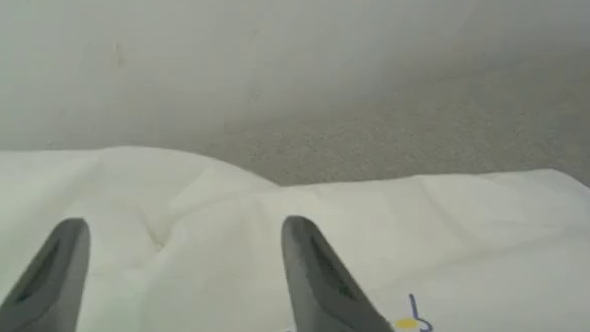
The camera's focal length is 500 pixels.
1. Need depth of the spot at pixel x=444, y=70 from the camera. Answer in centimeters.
Maybe 51.1 cm.
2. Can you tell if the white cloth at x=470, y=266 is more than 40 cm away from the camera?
No.
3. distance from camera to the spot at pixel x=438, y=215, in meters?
The depth is 0.243 m.
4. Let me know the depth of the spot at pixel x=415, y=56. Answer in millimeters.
Approximately 474 mm.
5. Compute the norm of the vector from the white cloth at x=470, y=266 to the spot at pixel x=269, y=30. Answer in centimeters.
I get 22.6 cm.
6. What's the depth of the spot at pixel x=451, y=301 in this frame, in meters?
It's about 0.206 m away.
